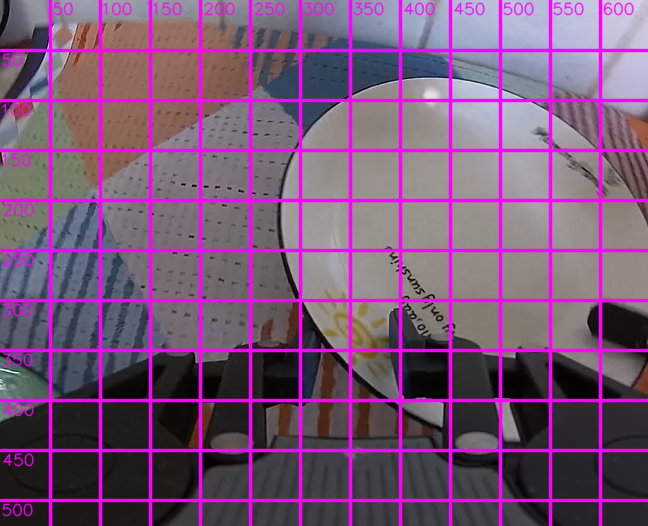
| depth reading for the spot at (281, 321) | 0.197 metres |
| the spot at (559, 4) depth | 0.214 metres |
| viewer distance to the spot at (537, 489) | 0.048 metres |
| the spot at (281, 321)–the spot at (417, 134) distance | 0.110 metres |
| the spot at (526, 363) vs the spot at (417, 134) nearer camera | the spot at (526, 363) |
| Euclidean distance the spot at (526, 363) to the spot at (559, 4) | 0.264 metres |
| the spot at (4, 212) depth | 0.205 metres |
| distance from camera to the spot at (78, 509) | 0.045 metres |
